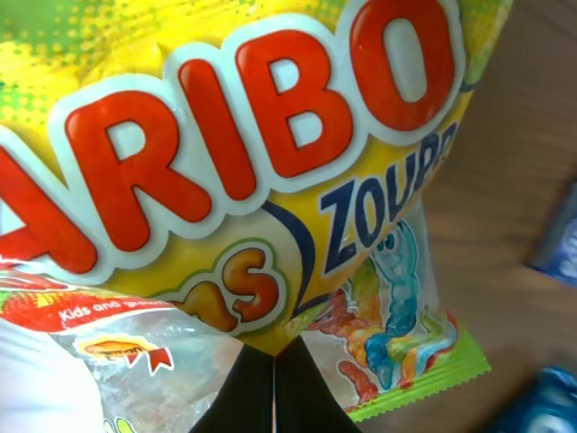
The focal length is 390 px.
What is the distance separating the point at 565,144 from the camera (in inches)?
12.01

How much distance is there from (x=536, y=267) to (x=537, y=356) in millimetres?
79

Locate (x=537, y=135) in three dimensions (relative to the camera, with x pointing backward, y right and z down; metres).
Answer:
(-0.301, 0.187, -0.061)

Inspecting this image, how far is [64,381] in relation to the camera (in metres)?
0.281

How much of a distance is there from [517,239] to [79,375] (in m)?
0.350

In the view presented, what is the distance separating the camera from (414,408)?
0.323 m

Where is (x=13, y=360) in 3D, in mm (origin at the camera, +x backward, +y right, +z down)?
(-273, -202, 105)

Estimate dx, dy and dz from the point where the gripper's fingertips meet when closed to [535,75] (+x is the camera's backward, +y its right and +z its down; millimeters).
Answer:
(-198, 186, -138)

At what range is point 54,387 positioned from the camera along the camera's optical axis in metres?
0.281

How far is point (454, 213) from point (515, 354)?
0.133 m

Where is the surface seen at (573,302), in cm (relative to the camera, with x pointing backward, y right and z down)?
(-32.7, 23.2, 7.0)

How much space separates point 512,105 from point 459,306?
157 mm

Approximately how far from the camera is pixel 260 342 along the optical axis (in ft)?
0.274

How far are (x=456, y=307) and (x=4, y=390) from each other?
349 mm

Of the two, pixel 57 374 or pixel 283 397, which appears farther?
pixel 57 374

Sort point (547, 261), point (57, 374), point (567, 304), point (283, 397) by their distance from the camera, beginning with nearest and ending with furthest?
point (283, 397) < point (57, 374) < point (547, 261) < point (567, 304)

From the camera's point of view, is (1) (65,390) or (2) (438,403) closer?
(1) (65,390)

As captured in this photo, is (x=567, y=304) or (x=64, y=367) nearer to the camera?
(x=64, y=367)

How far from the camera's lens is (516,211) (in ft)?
1.010

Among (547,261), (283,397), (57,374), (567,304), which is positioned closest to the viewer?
(283,397)

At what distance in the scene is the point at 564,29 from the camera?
290 mm

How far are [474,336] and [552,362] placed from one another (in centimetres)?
7.6

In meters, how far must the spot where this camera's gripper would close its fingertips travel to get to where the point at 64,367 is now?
0.258

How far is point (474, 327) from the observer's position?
318 millimetres

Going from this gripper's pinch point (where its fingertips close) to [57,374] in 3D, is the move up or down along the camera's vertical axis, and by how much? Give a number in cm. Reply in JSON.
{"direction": "down", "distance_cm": 8.3}

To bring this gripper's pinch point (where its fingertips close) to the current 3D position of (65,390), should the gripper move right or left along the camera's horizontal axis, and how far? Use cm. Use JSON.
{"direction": "left", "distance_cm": 16.2}

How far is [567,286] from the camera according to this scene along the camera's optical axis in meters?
0.324
